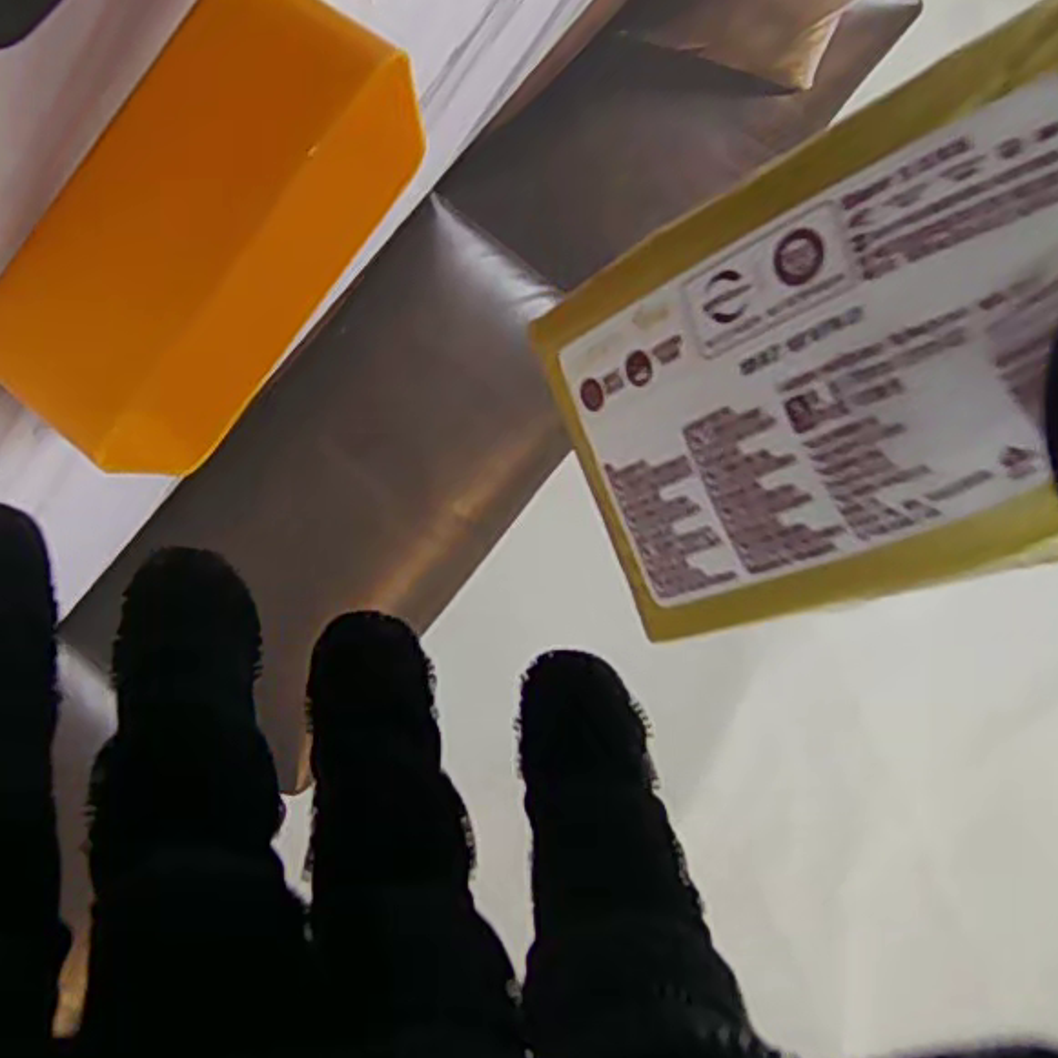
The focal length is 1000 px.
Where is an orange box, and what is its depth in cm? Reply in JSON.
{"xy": [243, 177], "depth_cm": 30.1}
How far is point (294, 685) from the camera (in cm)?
61.1
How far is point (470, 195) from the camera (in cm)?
71.5
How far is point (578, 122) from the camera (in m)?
0.740
